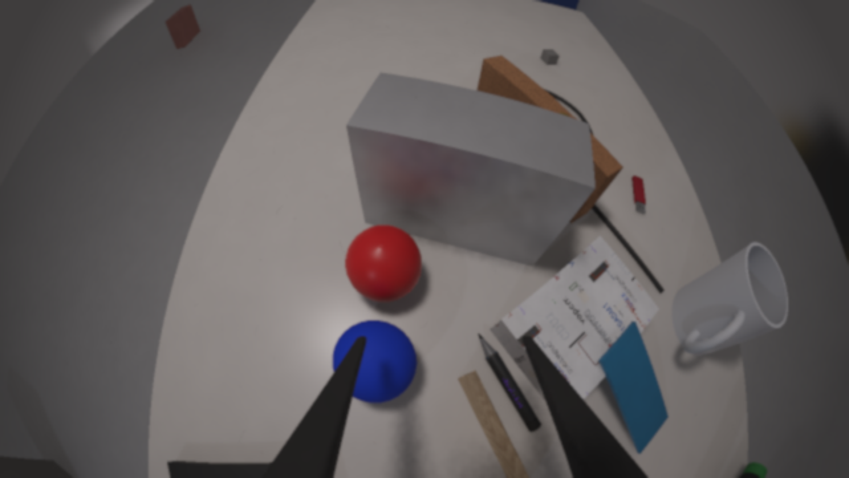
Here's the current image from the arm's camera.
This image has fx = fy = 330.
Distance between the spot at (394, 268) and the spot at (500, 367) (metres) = 0.107
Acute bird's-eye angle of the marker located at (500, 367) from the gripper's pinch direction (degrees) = 61
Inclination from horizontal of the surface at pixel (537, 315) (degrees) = 0
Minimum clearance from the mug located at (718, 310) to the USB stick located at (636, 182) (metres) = 0.092
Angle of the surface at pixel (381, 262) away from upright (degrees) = 68
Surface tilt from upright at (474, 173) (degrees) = 0
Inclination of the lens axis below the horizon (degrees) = 62
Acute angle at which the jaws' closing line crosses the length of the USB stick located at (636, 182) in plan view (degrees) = 73
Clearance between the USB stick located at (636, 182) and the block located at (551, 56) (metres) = 0.228
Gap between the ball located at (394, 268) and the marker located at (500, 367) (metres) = 0.061
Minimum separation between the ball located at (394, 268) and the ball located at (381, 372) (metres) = 0.015
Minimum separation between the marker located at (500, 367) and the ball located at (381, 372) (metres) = 0.054
